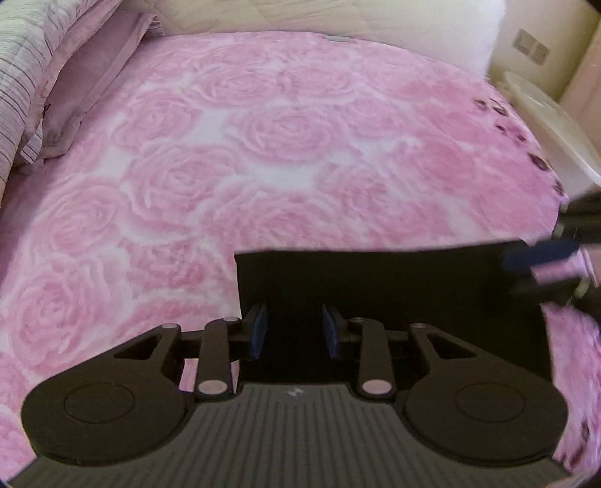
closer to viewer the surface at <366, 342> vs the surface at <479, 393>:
surface at <479, 393>
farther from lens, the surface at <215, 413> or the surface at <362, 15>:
surface at <362, 15>
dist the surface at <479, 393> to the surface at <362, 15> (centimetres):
70.8
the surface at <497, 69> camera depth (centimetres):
51.7
